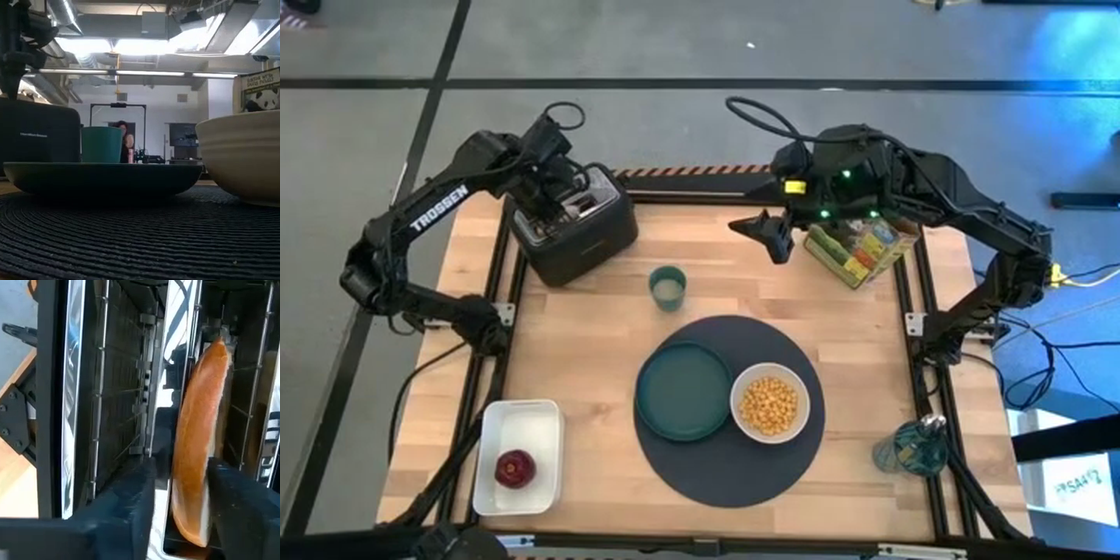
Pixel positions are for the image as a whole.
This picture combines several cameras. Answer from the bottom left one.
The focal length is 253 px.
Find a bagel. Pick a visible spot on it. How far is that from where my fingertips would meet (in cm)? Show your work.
Where the fingertips would meet: at (180, 466), depth ≈ 11.0 cm
Bagel: at (197, 436), depth ≈ 9.4 cm
Forward = object depth - fingertip depth = 9.4 - 11.0 = -1.6 cm
Right of the fingertips ≈ 0.5 cm
Down from the fingertips ≈ -1.4 cm
Total distance = sqrt(forward^2 + right^2 + down^2) = sqrt((-1.6)^2 + 0.5^2 + (-1.4)^2) = 2.2 cm
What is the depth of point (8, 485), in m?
0.33
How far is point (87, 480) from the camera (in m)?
0.13
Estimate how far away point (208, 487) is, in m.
0.10
